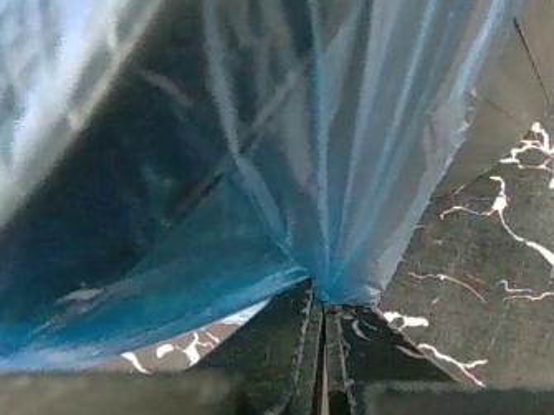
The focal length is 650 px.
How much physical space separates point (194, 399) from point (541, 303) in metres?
0.274

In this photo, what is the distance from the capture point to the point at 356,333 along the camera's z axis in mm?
97

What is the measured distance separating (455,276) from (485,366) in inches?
1.68

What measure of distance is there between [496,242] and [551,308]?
0.122 feet

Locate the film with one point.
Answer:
(300, 33)

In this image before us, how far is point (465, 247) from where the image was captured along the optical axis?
29.5cm

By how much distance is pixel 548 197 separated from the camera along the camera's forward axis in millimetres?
276

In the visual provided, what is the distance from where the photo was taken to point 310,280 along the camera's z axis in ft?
0.398

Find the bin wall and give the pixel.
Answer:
(538, 58)

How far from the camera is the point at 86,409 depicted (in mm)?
34

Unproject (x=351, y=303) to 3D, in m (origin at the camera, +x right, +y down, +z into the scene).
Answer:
(0.013, 0.017, 0.111)

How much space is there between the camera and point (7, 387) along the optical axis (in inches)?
1.40

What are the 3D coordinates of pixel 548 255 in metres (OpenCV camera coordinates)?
(0.120, 0.021, 0.276)

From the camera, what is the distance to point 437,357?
30.1 centimetres

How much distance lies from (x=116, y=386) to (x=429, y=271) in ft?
0.922

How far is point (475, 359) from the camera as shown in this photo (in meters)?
0.293
